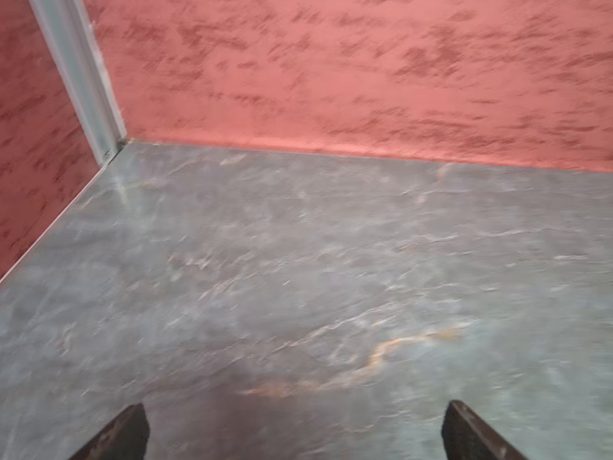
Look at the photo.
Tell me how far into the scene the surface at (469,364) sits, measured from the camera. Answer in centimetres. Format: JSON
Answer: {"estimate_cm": 22.4}
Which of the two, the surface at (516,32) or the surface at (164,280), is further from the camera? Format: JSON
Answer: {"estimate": "surface at (516,32)"}
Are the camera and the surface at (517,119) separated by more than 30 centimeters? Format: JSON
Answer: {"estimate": true}
